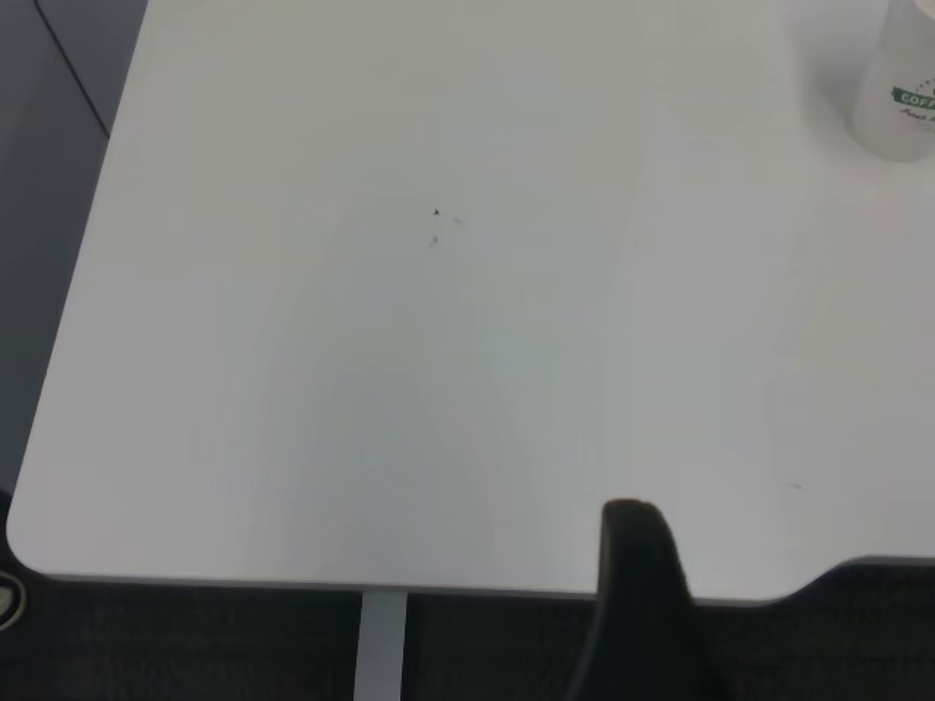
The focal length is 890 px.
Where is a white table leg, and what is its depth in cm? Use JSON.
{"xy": [377, 679], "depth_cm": 127.2}
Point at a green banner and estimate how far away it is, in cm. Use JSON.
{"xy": [907, 98], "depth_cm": 55.9}
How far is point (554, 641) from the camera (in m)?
1.293
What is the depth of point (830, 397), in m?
0.528
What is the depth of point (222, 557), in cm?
48.9
